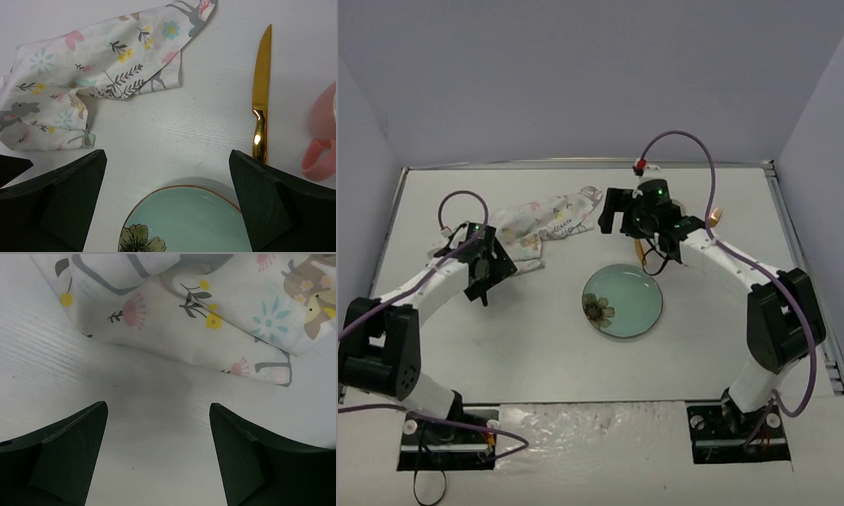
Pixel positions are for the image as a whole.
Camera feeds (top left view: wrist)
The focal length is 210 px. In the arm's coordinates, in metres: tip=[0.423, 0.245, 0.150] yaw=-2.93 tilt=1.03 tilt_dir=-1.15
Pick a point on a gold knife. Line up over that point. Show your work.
Gold knife: at (260, 94)
Going straight down, the gripper lands at: (203, 153)
Error right in the picture ≈ 0.076 m
Error up in the picture ≈ 0.075 m
Picture right, in the arm's axes = (cos(yaw), sin(yaw)) = (cos(-2.93), sin(-2.93)) = (-0.978, -0.210)
Picture up, in the arm's axes = (-sin(yaw), cos(yaw)) = (0.210, -0.978)
Move = error right × picture right + error up × picture up = 0.076 × (-0.978, -0.210) + 0.075 × (0.210, -0.978) = (-0.059, -0.089) m
Target = tip + move = (0.423, 0.245) + (-0.059, -0.089) = (0.364, 0.156) m
Distance to move = √((-0.059)² + (-0.089)²) = 0.107 m
Lined up already (within 0.02 m)? 0.107 ≥ 0.02, so no
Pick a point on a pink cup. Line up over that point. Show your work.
Pink cup: at (319, 137)
Going straight down, the gripper lands at: (203, 153)
Error right in the picture ≈ 0.124 m
Error up in the picture ≈ 0.015 m
Picture right, in the arm's axes = (cos(yaw), sin(yaw)) = (cos(-2.93), sin(-2.93)) = (-0.978, -0.210)
Picture up, in the arm's axes = (-sin(yaw), cos(yaw)) = (0.210, -0.978)
Move = error right × picture right + error up × picture up = 0.124 × (-0.978, -0.210) + 0.015 × (0.210, -0.978) = (-0.118, -0.041) m
Target = tip + move = (0.423, 0.245) + (-0.118, -0.041) = (0.305, 0.204) m
Distance to move = √((-0.118)² + (-0.041)²) = 0.125 m
Lined up already (within 0.02 m)? 0.125 ≥ 0.02, so no
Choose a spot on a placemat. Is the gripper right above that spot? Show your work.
Placemat: at (88, 90)
Going straight down, the gripper lands at: (203, 153)
Error right in the picture ≈ -0.191 m
Error up in the picture ≈ 0.109 m
Picture right, in the arm's axes = (cos(yaw), sin(yaw)) = (cos(-2.93), sin(-2.93)) = (-0.978, -0.210)
Picture up, in the arm's axes = (-sin(yaw), cos(yaw)) = (0.210, -0.978)
Move = error right × picture right + error up × picture up = -0.191 × (-0.978, -0.210) + 0.109 × (0.210, -0.978) = (0.210, -0.066) m
Target = tip + move = (0.423, 0.245) + (0.210, -0.066) = (0.633, 0.179) m
Distance to move = √(0.210² + (-0.066)²) = 0.220 m
Lined up (within 0.02 m)? 0.220 ≥ 0.02, so no
